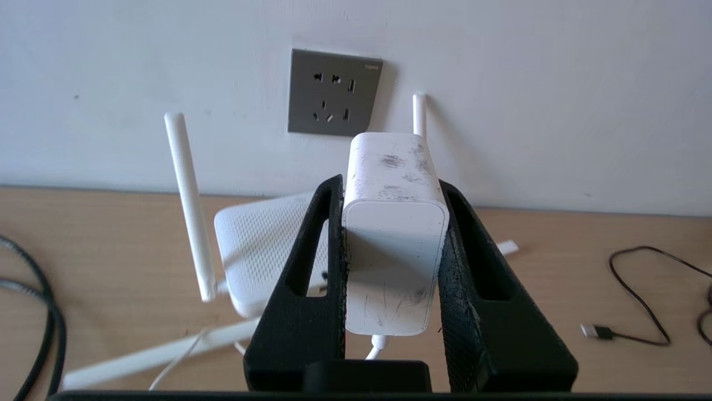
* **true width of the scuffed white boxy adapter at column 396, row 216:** 1 inch
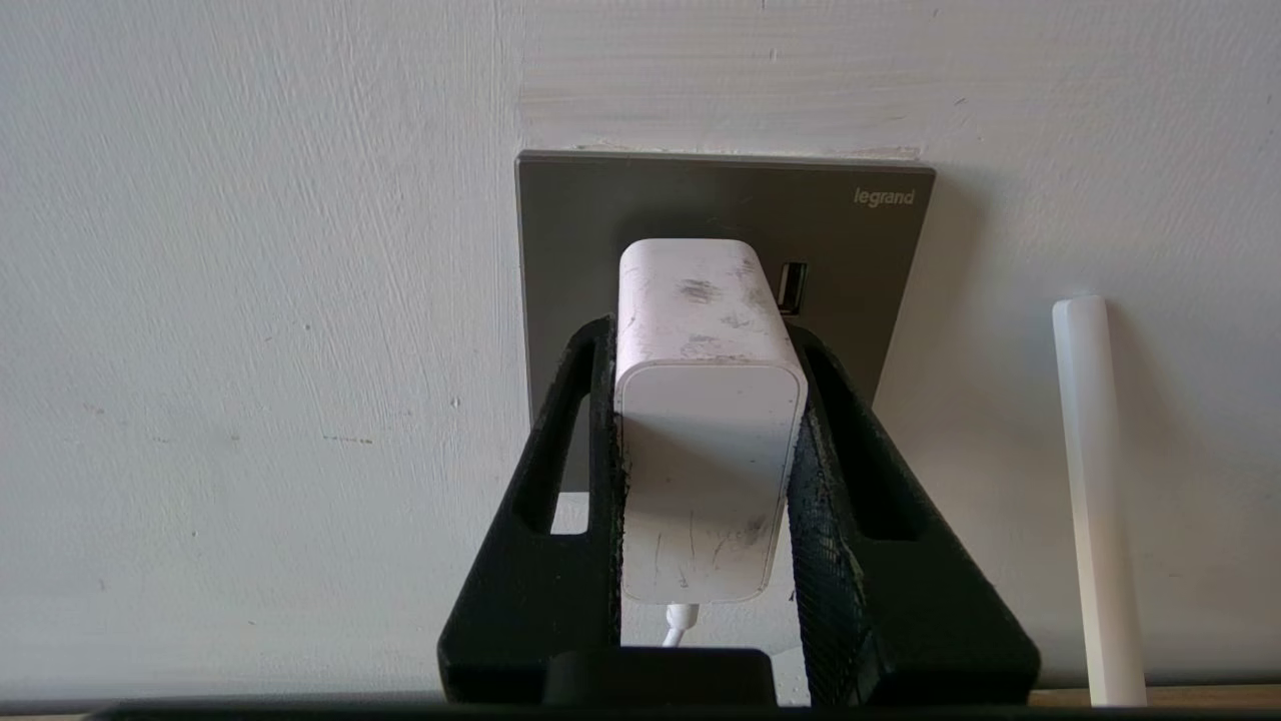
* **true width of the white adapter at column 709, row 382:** 1 inch
